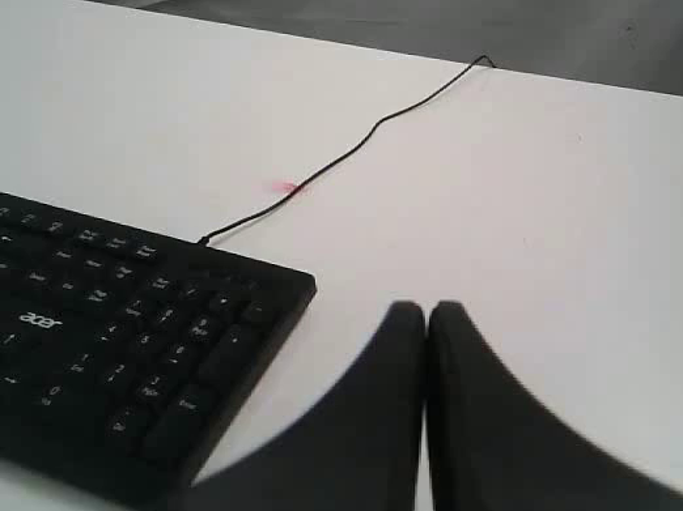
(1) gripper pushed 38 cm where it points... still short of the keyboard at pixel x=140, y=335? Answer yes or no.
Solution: No
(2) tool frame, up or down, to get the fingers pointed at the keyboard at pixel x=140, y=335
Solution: Down
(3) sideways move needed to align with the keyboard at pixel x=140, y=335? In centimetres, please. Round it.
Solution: Left: 13 cm
